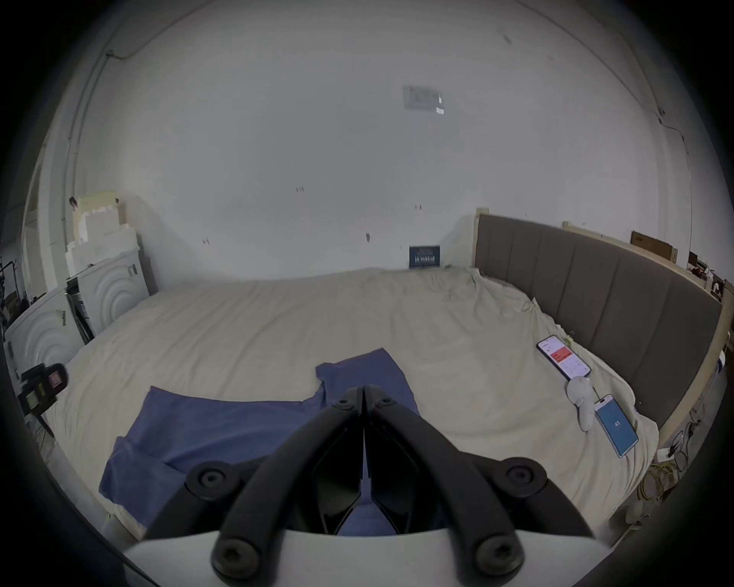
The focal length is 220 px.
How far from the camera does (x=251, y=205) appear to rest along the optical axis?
1.011 metres

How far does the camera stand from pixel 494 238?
2.801ft

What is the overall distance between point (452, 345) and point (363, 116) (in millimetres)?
1113

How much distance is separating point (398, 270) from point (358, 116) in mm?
840

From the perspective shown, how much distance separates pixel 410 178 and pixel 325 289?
0.707 m

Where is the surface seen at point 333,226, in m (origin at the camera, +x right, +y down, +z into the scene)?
(-0.173, -0.351, 1.085)

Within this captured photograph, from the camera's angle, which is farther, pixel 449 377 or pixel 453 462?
pixel 449 377

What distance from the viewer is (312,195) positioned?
1.016 meters

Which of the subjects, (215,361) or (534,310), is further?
(534,310)

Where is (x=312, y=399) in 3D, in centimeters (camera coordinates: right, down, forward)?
(-10.5, 20.2, 37.9)

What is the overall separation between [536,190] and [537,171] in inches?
5.16

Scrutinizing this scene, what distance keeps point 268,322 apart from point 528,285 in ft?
2.977

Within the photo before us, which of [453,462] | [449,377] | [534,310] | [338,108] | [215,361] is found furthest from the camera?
[338,108]

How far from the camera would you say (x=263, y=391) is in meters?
0.395

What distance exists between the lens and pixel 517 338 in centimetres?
49.1

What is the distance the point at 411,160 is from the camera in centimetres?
96.6

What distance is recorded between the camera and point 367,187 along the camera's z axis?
3.334ft

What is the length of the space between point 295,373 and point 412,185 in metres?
1.011

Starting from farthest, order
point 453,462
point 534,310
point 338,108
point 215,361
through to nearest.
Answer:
point 338,108
point 534,310
point 215,361
point 453,462

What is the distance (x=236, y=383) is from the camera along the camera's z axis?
0.410 m

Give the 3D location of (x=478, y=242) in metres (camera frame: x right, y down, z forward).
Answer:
(0.576, -0.269, 1.011)

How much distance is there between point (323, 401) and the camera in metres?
0.376

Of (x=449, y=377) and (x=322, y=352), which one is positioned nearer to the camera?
(x=449, y=377)
